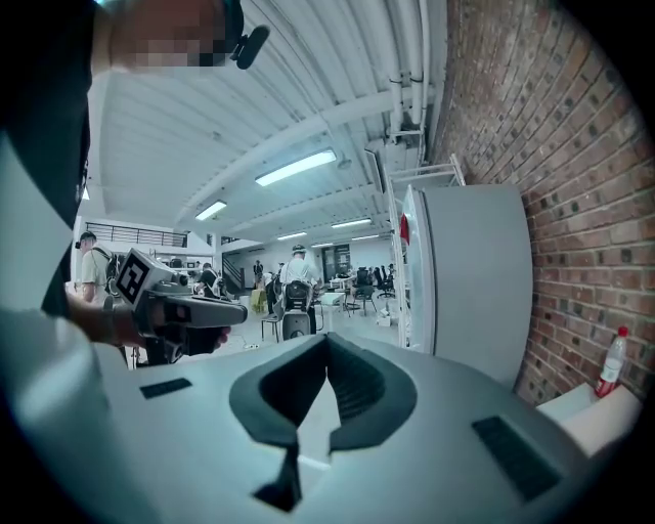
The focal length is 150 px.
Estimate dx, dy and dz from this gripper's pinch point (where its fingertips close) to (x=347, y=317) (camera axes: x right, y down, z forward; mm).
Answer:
(501, 1293, 3350)

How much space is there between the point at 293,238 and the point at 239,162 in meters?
2.742

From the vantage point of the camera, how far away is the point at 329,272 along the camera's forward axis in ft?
14.739

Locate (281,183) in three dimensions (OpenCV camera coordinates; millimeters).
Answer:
(-858, -1482, 2749)

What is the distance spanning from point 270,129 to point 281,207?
233.2 centimetres

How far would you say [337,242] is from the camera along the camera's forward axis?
437.5cm

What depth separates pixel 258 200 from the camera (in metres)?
3.212

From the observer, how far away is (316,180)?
109.77 inches

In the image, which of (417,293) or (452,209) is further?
(417,293)

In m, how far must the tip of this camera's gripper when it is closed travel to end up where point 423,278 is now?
0.598

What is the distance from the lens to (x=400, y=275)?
3.561 ft

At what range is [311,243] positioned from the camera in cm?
450.6

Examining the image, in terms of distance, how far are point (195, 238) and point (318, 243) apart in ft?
12.607

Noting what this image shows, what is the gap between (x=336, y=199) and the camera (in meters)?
3.343

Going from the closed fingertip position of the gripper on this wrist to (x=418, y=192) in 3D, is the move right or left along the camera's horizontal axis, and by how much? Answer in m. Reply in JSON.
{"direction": "right", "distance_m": 0.394}

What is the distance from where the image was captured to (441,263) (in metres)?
0.530

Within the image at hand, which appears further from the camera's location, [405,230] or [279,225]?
[279,225]

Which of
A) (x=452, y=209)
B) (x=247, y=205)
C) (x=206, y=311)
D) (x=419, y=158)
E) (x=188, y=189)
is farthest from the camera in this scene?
(x=247, y=205)

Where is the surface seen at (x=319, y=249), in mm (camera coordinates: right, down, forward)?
(-193, -327, 4560)

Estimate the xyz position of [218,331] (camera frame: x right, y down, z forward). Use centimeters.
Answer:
(-15.8, 10.4, 18.8)

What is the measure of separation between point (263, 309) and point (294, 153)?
154.03 inches

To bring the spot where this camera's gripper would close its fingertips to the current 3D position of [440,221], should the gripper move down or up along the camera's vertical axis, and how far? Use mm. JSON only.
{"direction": "up", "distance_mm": 210}

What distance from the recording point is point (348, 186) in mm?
3068

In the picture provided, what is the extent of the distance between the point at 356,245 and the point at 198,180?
4.011 meters

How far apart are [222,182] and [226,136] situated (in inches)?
34.32

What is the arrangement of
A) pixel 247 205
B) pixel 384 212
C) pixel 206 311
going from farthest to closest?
pixel 384 212 → pixel 247 205 → pixel 206 311

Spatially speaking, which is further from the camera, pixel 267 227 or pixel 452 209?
pixel 267 227
